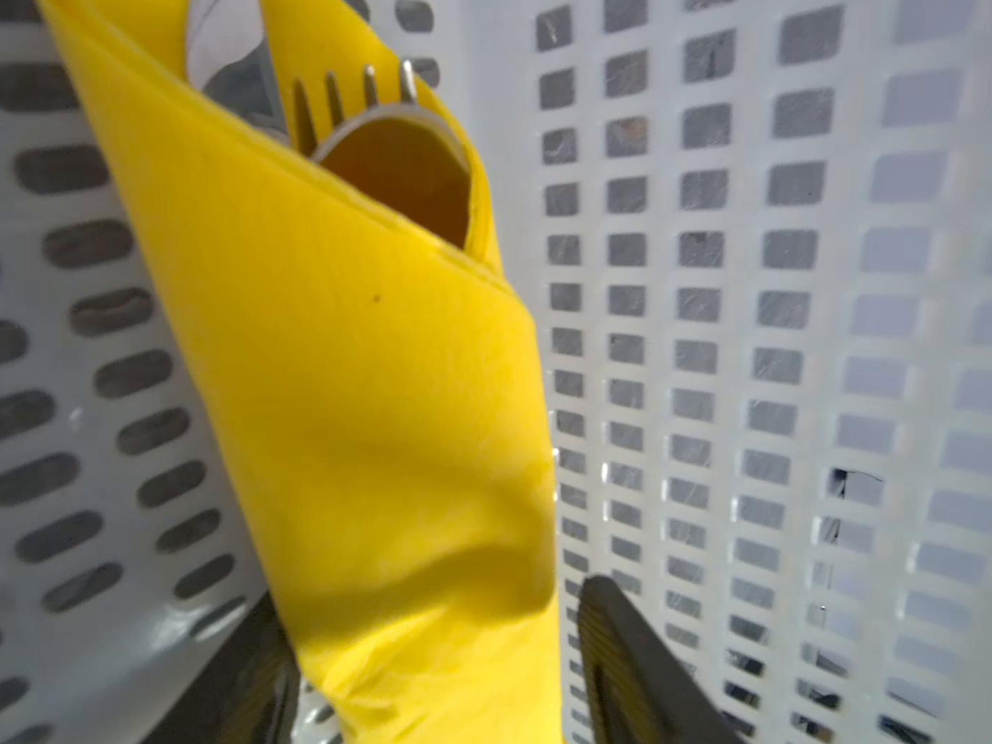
Distance between end-effector fingertips and the knife at <223, 13>?
(a) 6.2 in
(b) 9.9 in
(c) 3.9 in
(d) 15.7 in
Answer: c
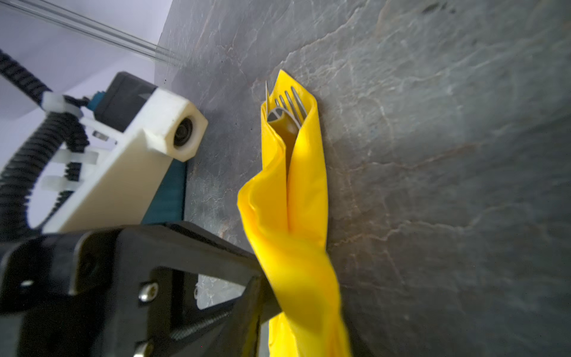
Distance between end-effector fingertips and the napkin at <305, 191>?
(a) 0.3 in
(b) 1.0 in
(c) 0.6 in
(d) 1.7 in
Answer: d
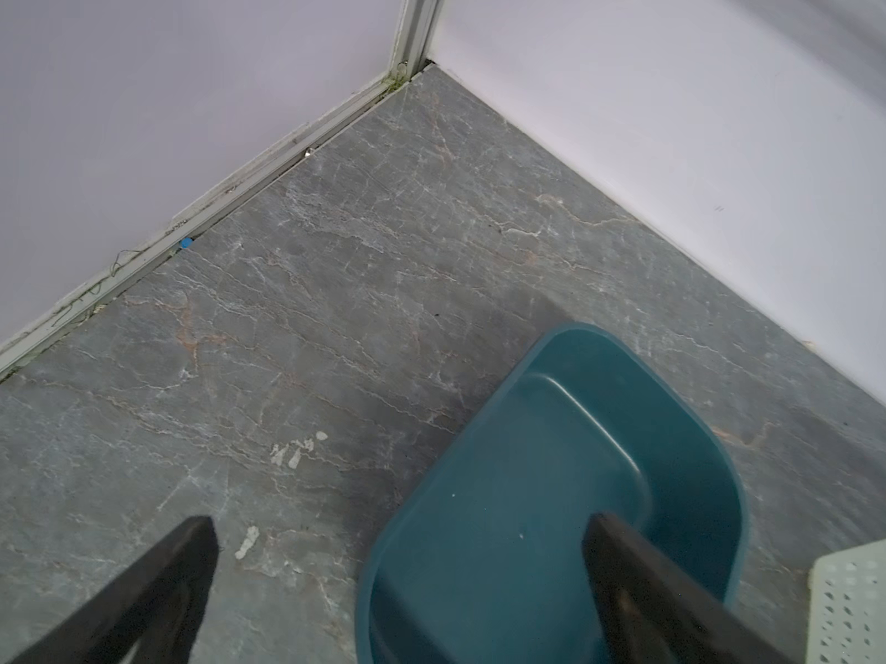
Distance between end-effector fingertips and the teal tub at <516, 488>?
(a) 5.3 in
(b) 7.9 in
Answer: b
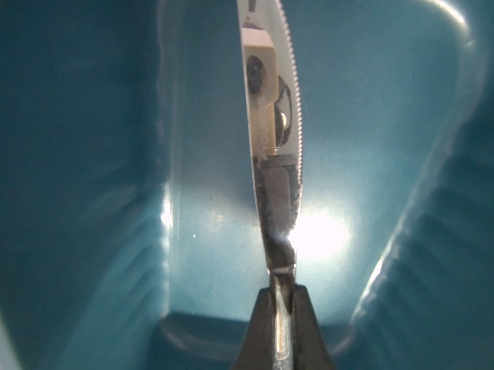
Distance between end-effector fingertips and the knife at <276, 144>?
(a) 1.0 in
(b) 1.6 in
(c) 2.7 in
(d) 4.5 in
Answer: c
